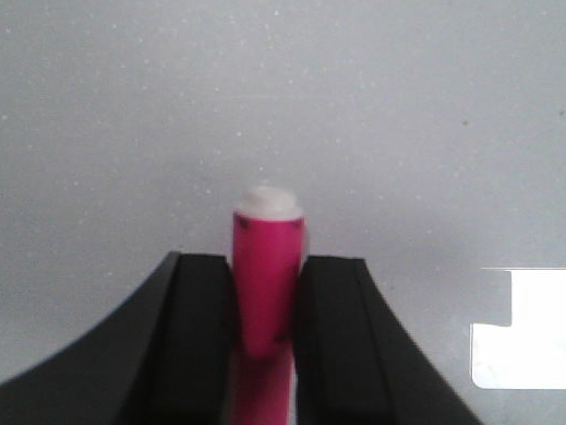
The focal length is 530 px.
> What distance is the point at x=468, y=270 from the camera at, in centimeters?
~13.2 centimeters
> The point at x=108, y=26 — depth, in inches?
~5.0 inches
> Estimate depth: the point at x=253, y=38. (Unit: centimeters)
~12.5 centimeters
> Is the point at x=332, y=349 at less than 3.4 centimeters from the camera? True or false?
false
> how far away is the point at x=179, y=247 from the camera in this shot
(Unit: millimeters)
~134 millimeters
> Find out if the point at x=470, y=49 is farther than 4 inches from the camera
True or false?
true
